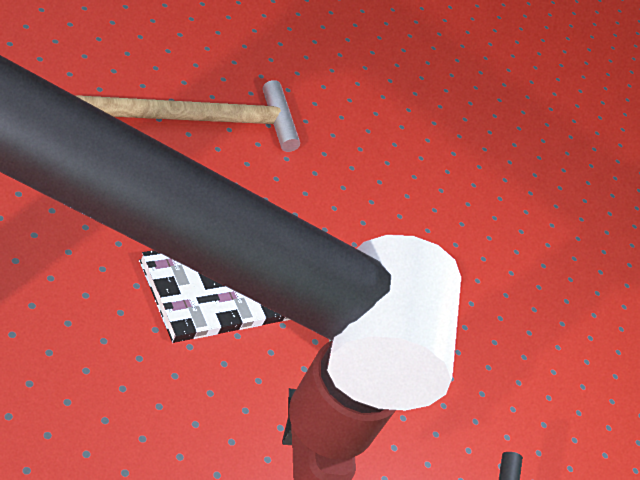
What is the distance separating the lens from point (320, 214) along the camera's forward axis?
1371 mm

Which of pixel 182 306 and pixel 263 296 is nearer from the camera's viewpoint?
pixel 263 296

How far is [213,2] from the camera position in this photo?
156.0 centimetres

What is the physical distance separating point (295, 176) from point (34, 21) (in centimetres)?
41.1

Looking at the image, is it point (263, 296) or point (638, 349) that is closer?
point (263, 296)

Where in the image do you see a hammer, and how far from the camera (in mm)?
[210, 112], 1383 mm

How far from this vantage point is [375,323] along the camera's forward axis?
648mm

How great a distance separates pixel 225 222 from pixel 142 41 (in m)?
0.89

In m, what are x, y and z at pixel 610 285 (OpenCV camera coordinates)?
(0.418, 0.065, 1.489)

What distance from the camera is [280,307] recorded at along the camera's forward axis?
657 millimetres

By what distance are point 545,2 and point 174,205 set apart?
1436 millimetres

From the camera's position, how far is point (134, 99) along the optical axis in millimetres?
1344

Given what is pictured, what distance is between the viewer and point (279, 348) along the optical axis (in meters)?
1.22

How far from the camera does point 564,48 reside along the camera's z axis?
5.991ft

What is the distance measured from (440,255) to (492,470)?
59.5 centimetres

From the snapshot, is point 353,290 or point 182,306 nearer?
point 353,290

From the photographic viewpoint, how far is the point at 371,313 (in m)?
0.66

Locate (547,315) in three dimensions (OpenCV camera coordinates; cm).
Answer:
(30.9, 10.3, 140.7)
